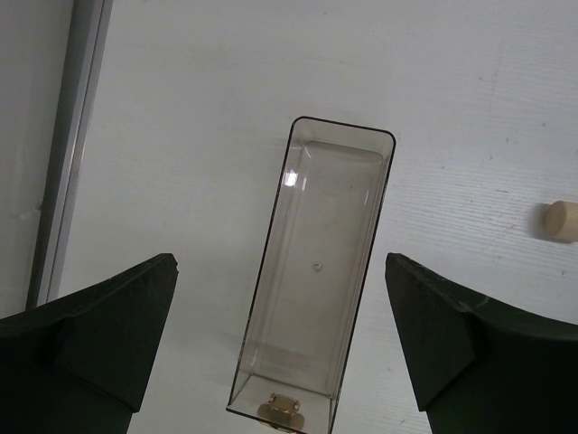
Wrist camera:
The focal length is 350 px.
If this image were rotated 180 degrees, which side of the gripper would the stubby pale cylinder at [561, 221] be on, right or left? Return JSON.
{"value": "left"}
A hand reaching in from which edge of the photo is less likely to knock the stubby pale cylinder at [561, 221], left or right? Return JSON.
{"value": "left"}
